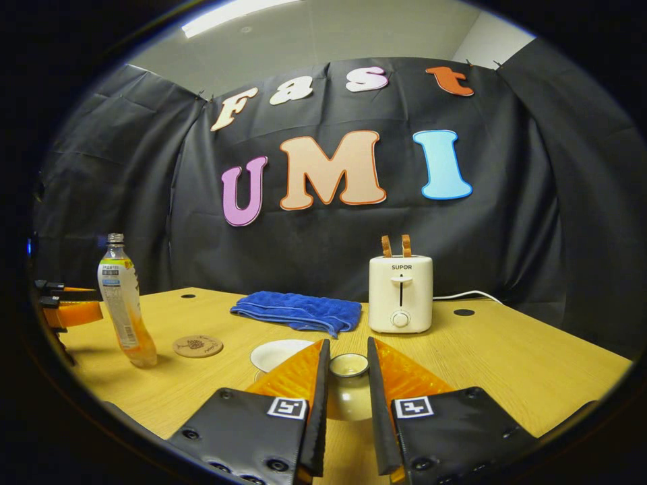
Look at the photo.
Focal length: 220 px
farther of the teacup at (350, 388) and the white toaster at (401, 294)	The white toaster.
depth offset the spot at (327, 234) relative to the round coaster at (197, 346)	17 inches.
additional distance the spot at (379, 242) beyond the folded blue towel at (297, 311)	8 inches.
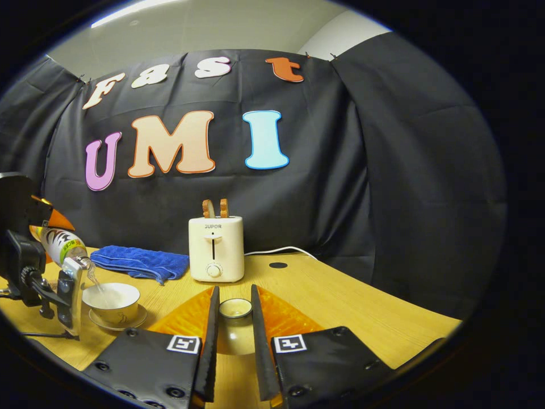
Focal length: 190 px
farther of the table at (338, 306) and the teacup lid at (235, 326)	The table.
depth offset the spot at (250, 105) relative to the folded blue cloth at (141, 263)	14 inches.
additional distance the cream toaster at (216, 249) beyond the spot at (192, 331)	12 inches.
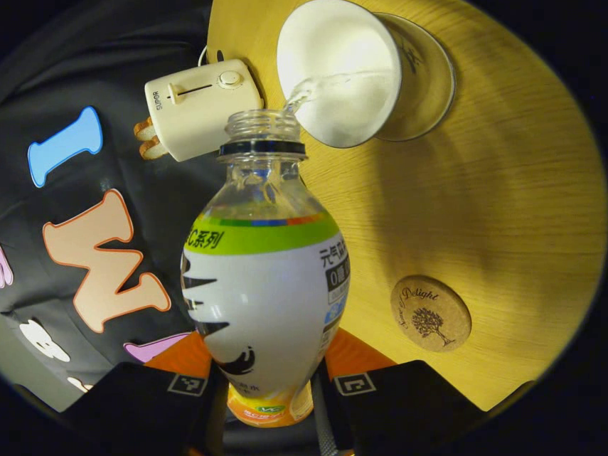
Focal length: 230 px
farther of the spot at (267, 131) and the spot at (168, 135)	The spot at (168, 135).
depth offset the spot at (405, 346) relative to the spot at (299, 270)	6 inches.
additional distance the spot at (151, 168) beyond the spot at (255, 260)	16 inches.
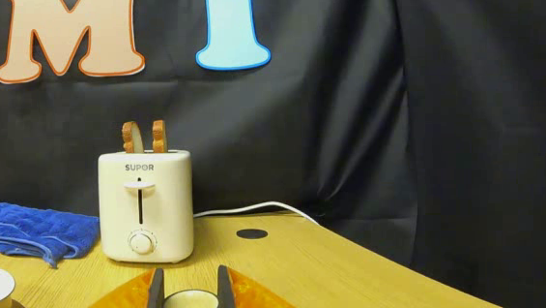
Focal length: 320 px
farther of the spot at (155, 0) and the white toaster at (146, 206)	The spot at (155, 0).
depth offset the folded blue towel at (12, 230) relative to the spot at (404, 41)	-12 inches.
